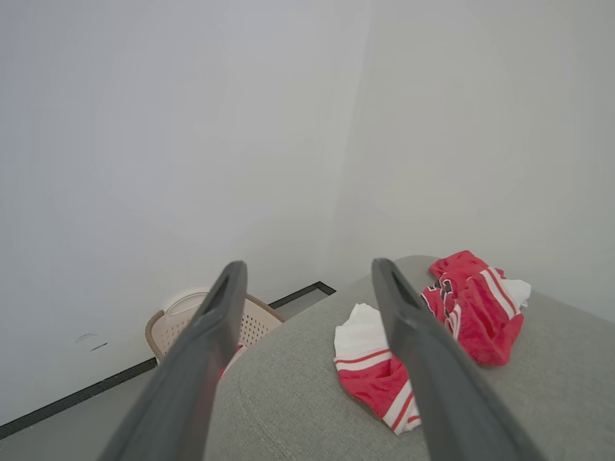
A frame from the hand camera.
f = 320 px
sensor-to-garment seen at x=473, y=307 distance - 299 mm
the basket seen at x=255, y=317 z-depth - 769 mm
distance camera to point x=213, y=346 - 73 mm
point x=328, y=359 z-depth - 334 mm
